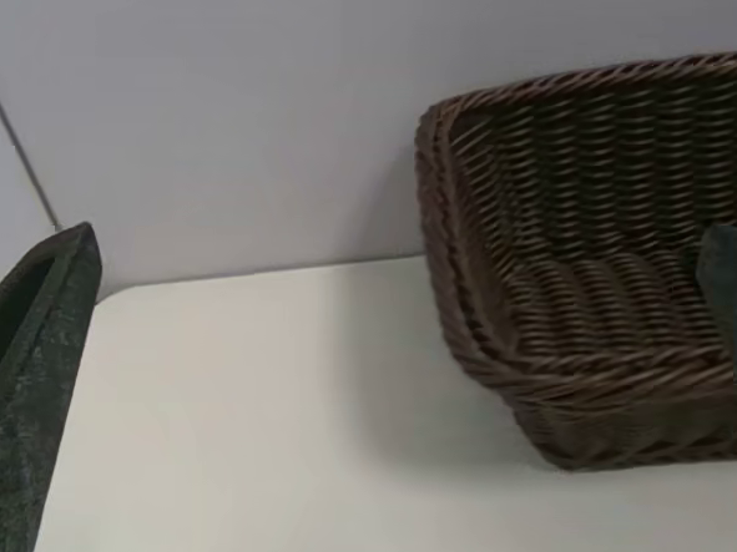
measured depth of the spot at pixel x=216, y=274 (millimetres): 500
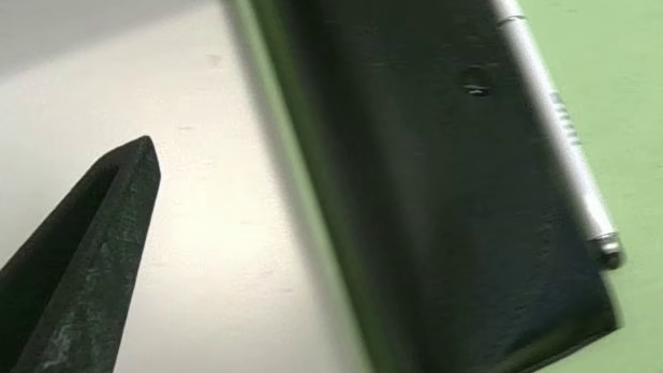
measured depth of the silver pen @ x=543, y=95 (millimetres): 228
